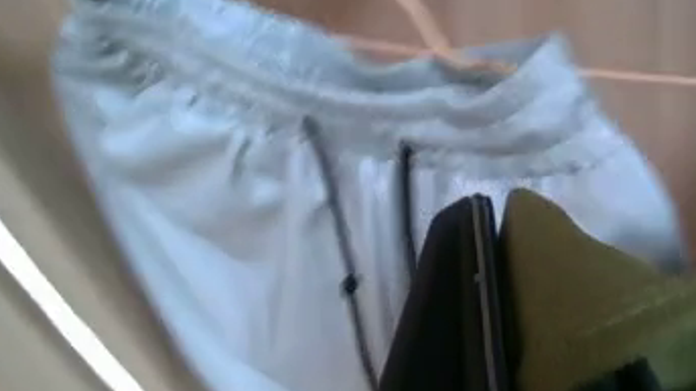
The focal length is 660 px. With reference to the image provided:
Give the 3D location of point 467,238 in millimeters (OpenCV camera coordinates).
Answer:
(21, 8, 118)

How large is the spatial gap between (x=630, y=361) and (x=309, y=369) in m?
0.423

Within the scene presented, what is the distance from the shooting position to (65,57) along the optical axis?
458 mm

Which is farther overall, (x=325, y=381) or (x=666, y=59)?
(x=666, y=59)

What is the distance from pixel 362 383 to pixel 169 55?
23.2 cm

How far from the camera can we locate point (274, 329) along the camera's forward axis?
489 mm

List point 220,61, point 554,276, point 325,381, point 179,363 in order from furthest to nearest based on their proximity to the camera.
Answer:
point 179,363
point 325,381
point 220,61
point 554,276

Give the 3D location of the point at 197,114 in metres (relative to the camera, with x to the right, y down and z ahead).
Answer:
(-0.078, -0.042, 0.373)

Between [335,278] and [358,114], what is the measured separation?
123 mm

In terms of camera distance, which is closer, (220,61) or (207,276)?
(220,61)

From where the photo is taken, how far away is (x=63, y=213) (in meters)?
0.513

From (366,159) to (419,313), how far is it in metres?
0.190

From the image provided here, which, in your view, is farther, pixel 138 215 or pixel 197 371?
pixel 197 371

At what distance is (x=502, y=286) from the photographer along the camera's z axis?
0.107 meters

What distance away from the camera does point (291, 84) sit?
30.8cm

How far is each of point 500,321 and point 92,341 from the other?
21.26 inches

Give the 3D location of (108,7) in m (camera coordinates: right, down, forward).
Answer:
(-0.123, -0.098, 0.380)

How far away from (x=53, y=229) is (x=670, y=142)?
0.648 m

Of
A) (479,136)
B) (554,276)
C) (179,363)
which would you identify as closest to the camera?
(554,276)

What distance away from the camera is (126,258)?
0.556m

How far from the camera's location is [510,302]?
4.07 inches

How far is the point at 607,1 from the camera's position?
64.3cm

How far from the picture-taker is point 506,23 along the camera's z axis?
2.032 feet
